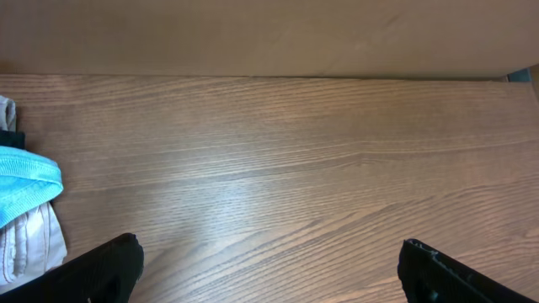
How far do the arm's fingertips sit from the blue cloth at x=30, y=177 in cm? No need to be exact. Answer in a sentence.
From the fingertips, the distance to the blue cloth comes to 29 cm.
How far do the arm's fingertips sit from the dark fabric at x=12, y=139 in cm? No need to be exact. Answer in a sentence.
From the fingertips, the distance to the dark fabric at x=12, y=139 comes to 33 cm.
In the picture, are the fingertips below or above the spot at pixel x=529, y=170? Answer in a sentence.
In the picture, the fingertips are below the spot at pixel x=529, y=170.
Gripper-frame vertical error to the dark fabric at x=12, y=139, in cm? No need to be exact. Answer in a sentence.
The TCP, moving up or down in gripper coordinates to center on the dark fabric at x=12, y=139, needs to go 4 cm down.
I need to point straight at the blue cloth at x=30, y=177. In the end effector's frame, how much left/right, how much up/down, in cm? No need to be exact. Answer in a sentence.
The alignment correction needed for the blue cloth at x=30, y=177 in the gripper's frame is 23 cm left and 7 cm down.
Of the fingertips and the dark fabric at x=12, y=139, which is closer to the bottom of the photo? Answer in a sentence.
The fingertips are closer to the bottom edge than the dark fabric at x=12, y=139.
